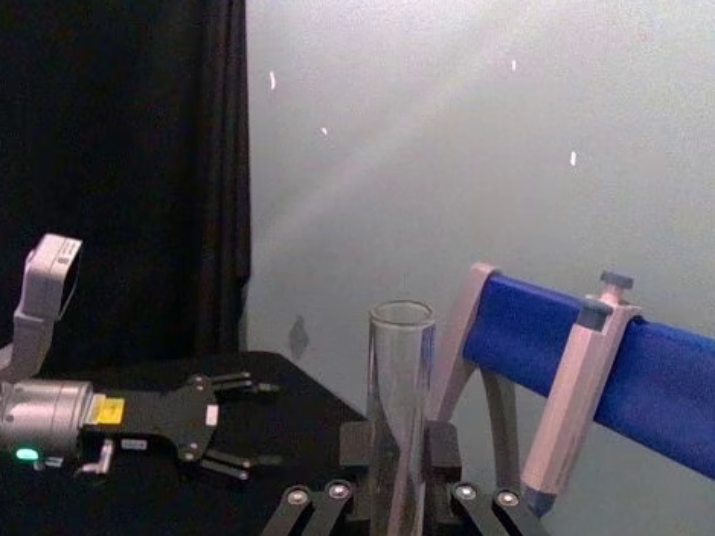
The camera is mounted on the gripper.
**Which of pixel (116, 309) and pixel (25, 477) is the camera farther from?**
pixel (116, 309)

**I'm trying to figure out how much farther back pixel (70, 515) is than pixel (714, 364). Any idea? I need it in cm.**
25.1 cm

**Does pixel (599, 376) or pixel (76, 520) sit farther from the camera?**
pixel (76, 520)

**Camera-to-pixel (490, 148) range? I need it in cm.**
59.0 cm

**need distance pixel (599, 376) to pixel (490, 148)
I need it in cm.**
30.4 cm

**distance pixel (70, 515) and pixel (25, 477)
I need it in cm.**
9.1 cm

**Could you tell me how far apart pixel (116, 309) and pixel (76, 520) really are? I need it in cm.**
51.6 cm

